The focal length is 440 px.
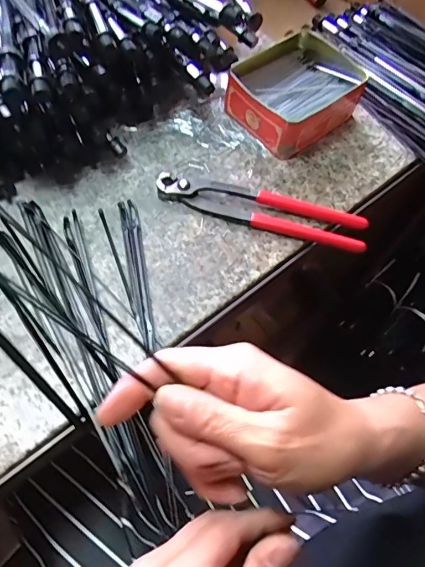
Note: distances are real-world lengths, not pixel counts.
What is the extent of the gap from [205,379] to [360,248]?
0.250 meters

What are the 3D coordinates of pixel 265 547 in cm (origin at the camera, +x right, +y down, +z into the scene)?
(2.4, 11.9, 19.9)

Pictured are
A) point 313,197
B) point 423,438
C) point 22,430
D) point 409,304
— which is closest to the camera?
point 423,438

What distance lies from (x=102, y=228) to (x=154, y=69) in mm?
167

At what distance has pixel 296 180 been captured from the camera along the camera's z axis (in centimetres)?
44.3

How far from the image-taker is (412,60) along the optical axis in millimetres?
517

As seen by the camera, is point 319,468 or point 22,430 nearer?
point 319,468

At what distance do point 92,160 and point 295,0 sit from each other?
408 mm

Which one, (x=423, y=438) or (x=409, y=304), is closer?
(x=423, y=438)

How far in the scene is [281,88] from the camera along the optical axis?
0.469m

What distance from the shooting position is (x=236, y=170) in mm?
442

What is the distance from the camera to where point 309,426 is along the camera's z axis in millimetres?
195

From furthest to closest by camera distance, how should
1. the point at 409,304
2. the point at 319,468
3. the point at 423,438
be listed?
the point at 409,304
the point at 423,438
the point at 319,468

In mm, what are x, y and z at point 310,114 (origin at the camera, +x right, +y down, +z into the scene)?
(102, -175, 461)

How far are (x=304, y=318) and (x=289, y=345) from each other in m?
0.080

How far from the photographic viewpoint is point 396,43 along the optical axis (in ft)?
1.732

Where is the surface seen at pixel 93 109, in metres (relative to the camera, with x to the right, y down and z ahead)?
(-0.101, -0.149, 0.378)

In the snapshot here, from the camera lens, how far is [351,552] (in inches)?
12.45

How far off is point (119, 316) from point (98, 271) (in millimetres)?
46

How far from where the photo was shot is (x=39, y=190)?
41.6 cm

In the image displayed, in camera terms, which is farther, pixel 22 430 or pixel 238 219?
pixel 238 219

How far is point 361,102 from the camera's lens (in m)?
0.495

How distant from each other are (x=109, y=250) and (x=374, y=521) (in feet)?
0.998
